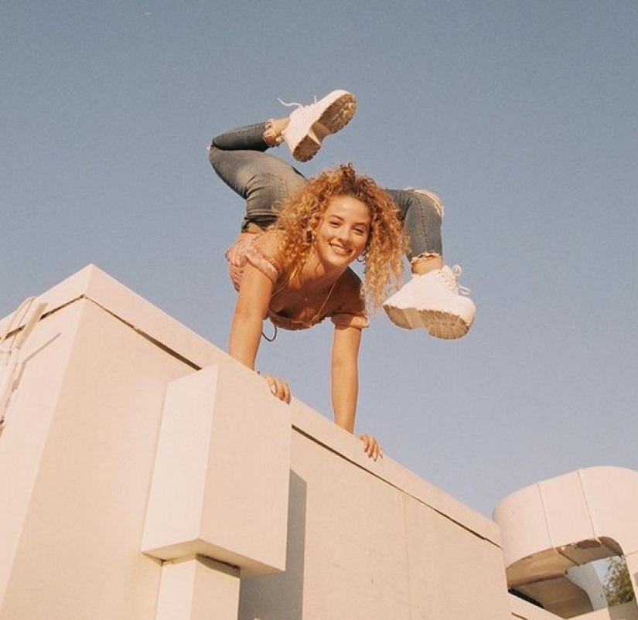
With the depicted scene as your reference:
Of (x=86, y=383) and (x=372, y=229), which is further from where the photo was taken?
(x=372, y=229)

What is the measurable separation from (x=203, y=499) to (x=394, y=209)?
1.92 m

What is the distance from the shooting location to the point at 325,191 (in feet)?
10.4

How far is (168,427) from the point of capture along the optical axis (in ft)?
6.20

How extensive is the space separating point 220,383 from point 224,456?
198 mm

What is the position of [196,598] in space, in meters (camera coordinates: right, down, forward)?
(-0.28, 0.66, 1.60)

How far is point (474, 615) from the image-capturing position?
308cm

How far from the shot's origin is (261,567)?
1.75 metres

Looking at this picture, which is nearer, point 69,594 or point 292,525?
point 69,594

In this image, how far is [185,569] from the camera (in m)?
1.65

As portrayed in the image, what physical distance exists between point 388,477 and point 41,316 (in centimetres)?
157

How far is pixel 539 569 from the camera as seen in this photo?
27.1ft

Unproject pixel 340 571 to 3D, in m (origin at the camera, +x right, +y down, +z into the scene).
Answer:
(0.07, 0.90, 2.39)

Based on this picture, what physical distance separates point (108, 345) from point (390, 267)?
62.6 inches

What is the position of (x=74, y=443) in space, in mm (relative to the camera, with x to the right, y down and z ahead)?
(-579, 316, 1648)

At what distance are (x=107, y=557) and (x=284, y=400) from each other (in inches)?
34.2

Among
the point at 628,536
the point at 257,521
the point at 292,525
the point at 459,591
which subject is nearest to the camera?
the point at 257,521

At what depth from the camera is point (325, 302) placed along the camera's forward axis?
3.32 metres

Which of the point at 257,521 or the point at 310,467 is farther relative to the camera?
the point at 310,467

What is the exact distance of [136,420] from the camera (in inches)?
72.9

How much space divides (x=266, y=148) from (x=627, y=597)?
10.4 metres

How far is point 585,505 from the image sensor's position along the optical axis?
7629mm

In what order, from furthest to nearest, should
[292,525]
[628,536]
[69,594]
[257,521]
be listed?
[628,536], [292,525], [257,521], [69,594]
